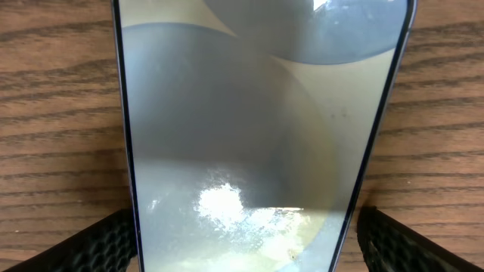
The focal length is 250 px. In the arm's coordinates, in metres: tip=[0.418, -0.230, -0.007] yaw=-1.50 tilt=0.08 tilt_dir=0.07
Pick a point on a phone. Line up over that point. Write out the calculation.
Phone: pixel (258, 76)
Spot straight below the gripper: (240, 223)
Gap right in the image ≈ 0.005 m
Gap up in the image ≈ 0.056 m
Image right, in the arm's axes = (cos(yaw), sin(yaw)) = (cos(-1.50), sin(-1.50)) = (0.071, -0.997)
Image up, in the arm's axes = (-sin(yaw), cos(yaw)) = (0.997, 0.071)
Move = gap right * image right + gap up * image up = 0.005 * (0.071, -0.997) + 0.056 * (0.997, 0.071) = (0.056, -0.001) m
Goal = tip + move = (0.418, -0.230) + (0.056, -0.001) = (0.474, -0.231) m
Distance to move = sqrt(0.056^2 + (-0.001)^2) = 0.056 m
Lined up already (within 0.02 m)? 0.056 >= 0.02, so no
